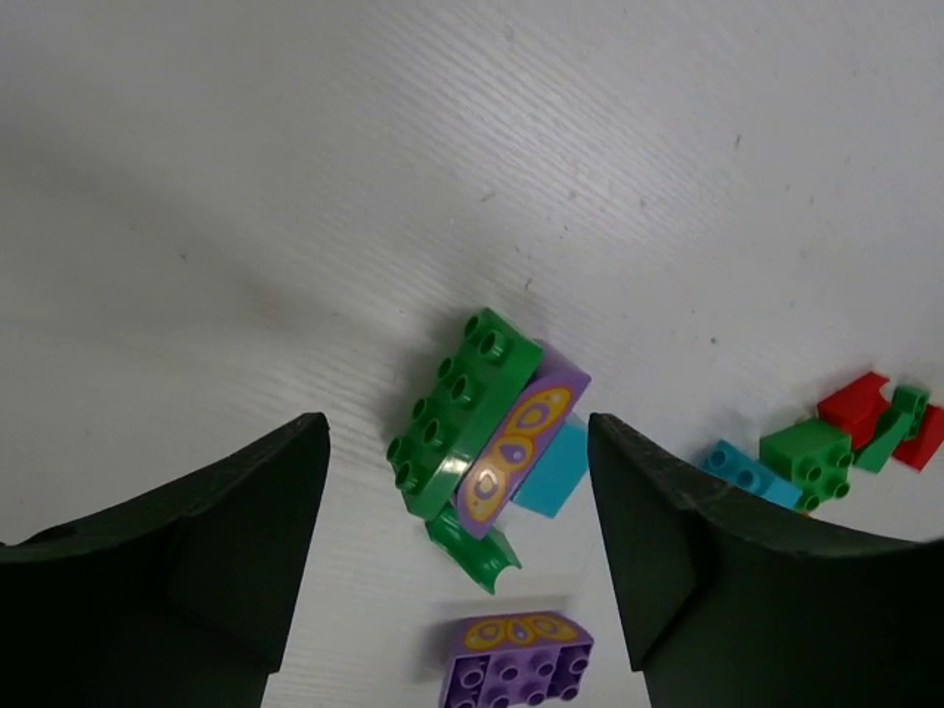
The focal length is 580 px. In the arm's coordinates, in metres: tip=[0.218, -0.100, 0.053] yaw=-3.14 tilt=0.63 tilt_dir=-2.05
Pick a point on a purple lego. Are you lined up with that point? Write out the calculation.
Purple lego: pixel (539, 413)
Where the gripper would land, going straight down: (414, 368)
Offset right in the image ≈ 0.031 m
Offset up in the image ≈ -0.008 m
Image right, in the arm's axes = (cos(yaw), sin(yaw)) = (cos(-3.14), sin(-3.14)) = (-1.000, -0.002)
Image up, in the arm's axes = (-sin(yaw), cos(yaw)) = (0.002, -1.000)
Move = offset right * image right + offset up * image up = 0.031 * (-1.000, -0.002) + (-0.008) * (0.002, -1.000) = (-0.031, 0.008) m
Goal = tip + move = (0.218, -0.100) + (-0.031, 0.008) = (0.187, -0.092) m
Length of the move = sqrt((-0.031)^2 + 0.008^2) = 0.032 m
Lined up (within 0.02 m)? 0.032 >= 0.02, so no
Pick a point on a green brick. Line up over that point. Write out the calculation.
Green brick: pixel (483, 376)
Where the gripper would land, going straight down: (414, 368)
Offset right in the image ≈ 0.015 m
Offset up in the image ≈ 0.004 m
Image right, in the arm's axes = (cos(yaw), sin(yaw)) = (cos(-3.14), sin(-3.14)) = (-1.000, -0.002)
Image up, in the arm's axes = (-sin(yaw), cos(yaw)) = (0.002, -1.000)
Move = offset right * image right + offset up * image up = 0.015 * (-1.000, -0.002) + 0.004 * (0.002, -1.000) = (-0.015, -0.004) m
Goal = tip + move = (0.218, -0.100) + (-0.015, -0.004) = (0.203, -0.104) m
Length of the move = sqrt((-0.015)^2 + (-0.004)^2) = 0.016 m
Lined up already (within 0.02 m)? 0.016 < 0.02, so yes
